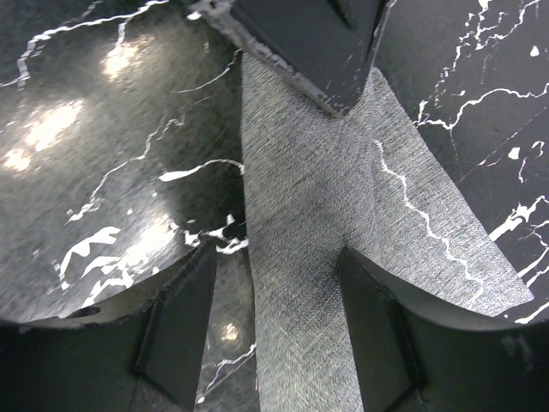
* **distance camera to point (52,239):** 15.3 centimeters
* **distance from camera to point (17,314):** 16.1 centimeters
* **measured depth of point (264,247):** 15.9 centimeters
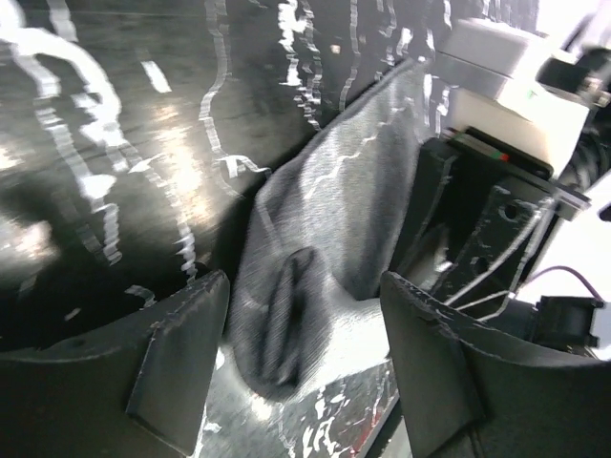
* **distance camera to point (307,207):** 18.6 centimeters
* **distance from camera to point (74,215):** 10.7 centimeters
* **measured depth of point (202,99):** 13.3 centimeters
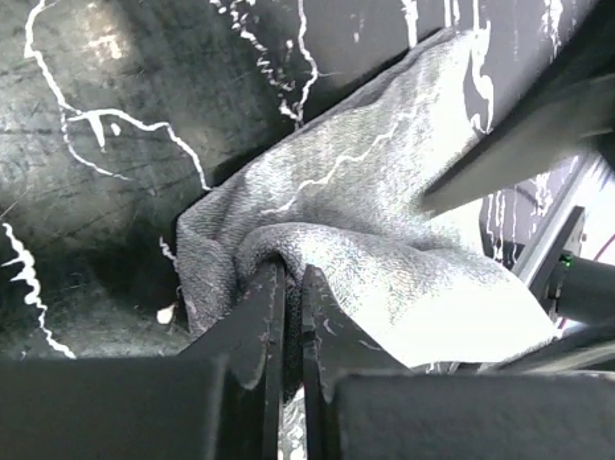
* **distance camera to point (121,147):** 12.7 centimeters
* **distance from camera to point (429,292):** 20.2 centimeters
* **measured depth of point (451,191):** 19.3 centimeters
